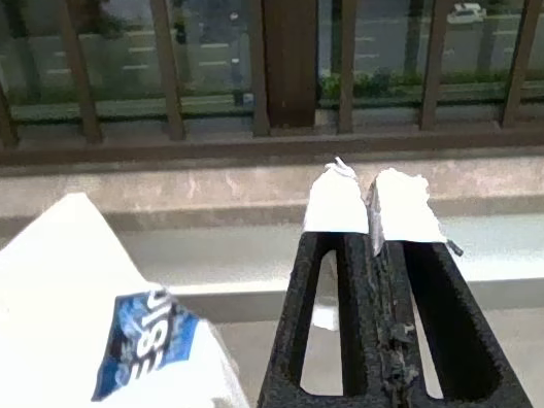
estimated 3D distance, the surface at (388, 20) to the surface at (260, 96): 8.3 inches
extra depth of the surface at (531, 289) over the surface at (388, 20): 7.5 inches
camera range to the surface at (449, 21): 36.0 inches
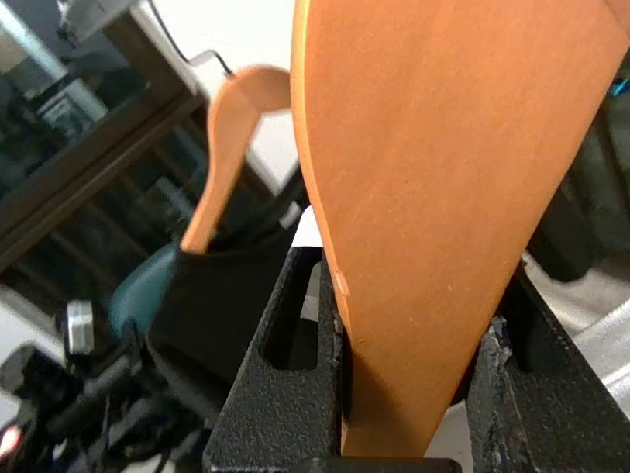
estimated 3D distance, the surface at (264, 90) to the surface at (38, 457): 19.4 inches
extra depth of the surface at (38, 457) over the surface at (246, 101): 6.7 inches
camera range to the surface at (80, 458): 23.9 inches
